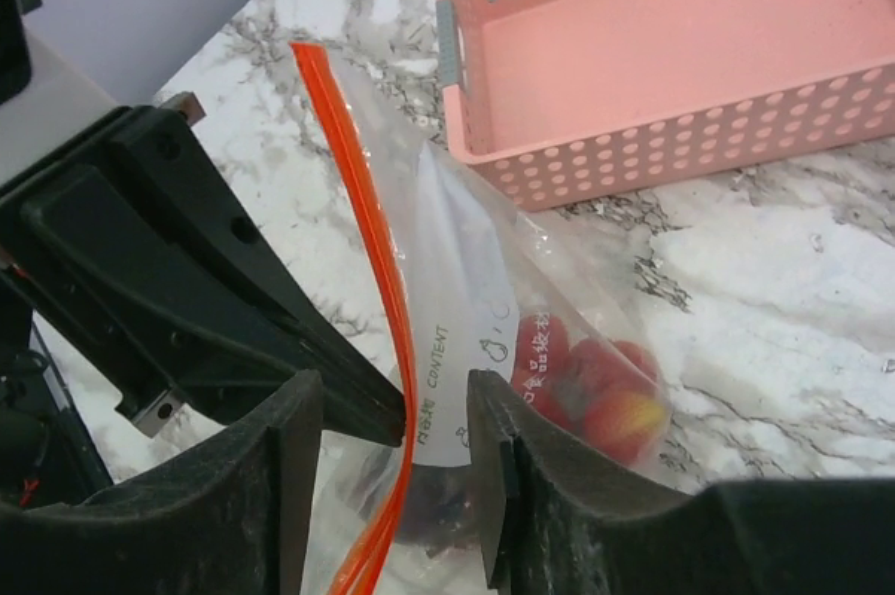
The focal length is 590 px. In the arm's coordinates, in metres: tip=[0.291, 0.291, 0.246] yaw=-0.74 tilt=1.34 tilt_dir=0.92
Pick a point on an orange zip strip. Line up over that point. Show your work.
Orange zip strip: at (364, 564)
Going straight down, the gripper lands at: (449, 424)
Offset right in the picture: about -0.030 m
Offset up in the picture: about -0.042 m
Picture right, in the arm's axes = (cos(yaw), sin(yaw)) = (cos(-0.74), sin(-0.74)) = (0.738, -0.674)
Picture up, in the arm's axes = (-sin(yaw), cos(yaw)) = (0.674, 0.738)
Move = offset right * picture right + offset up * picture up = -0.030 * (0.738, -0.674) + (-0.042) * (0.674, 0.738) = (-0.050, -0.011) m
New position = tip + move = (0.291, 0.291) + (-0.050, -0.011) = (0.241, 0.280) m
Distance to move = sqrt((-0.050)^2 + (-0.011)^2) = 0.051 m
Already lined up (within 0.02 m)? 0.051 >= 0.02, so no
